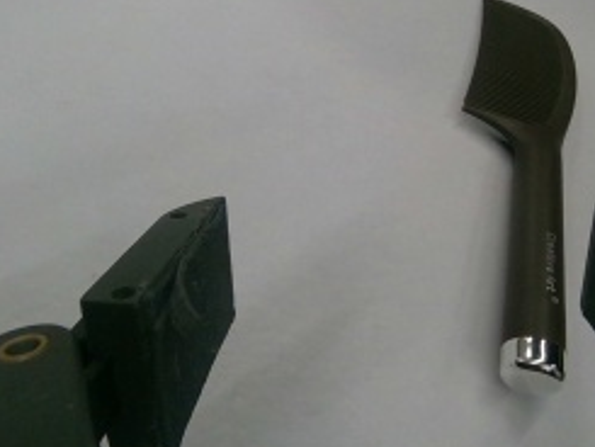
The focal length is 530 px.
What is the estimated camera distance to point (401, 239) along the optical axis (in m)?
0.186

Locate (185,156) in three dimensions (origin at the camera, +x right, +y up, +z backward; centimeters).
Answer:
(-3.8, 2.3, -18.7)

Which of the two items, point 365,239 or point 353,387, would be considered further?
point 365,239

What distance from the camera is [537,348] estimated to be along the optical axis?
14.7 centimetres

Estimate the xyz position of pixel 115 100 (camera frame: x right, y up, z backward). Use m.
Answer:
(-0.064, 0.044, -0.195)

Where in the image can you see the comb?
(537, 190)

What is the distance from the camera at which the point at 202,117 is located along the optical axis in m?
0.198

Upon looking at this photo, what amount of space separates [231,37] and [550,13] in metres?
0.190

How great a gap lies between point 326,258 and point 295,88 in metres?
0.078

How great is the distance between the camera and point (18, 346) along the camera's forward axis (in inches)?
2.86

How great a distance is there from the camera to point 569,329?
0.585 feet

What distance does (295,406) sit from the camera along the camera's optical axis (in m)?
0.149

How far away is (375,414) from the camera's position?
0.151m

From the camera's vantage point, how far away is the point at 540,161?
0.659 feet

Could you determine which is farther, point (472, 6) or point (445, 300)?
point (472, 6)

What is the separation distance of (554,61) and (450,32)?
0.056 meters

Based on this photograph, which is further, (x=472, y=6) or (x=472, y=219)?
(x=472, y=6)

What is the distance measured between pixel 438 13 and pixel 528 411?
0.654 ft
